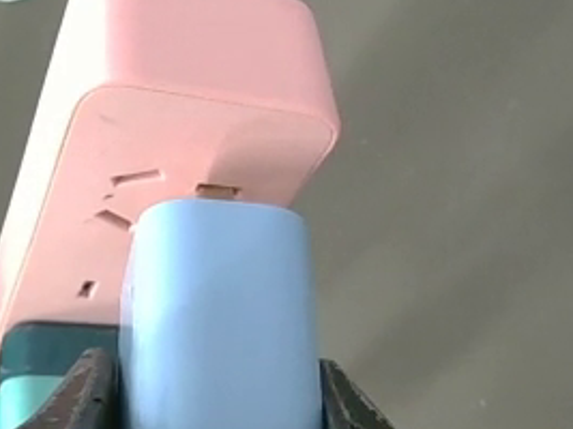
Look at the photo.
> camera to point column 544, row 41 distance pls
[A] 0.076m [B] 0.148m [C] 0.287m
C
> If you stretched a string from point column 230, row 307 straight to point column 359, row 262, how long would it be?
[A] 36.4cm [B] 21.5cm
B
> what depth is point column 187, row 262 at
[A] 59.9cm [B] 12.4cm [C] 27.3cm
B
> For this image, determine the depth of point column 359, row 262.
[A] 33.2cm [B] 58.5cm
A
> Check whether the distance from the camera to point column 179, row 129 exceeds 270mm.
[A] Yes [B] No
B
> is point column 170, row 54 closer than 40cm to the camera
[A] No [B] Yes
B
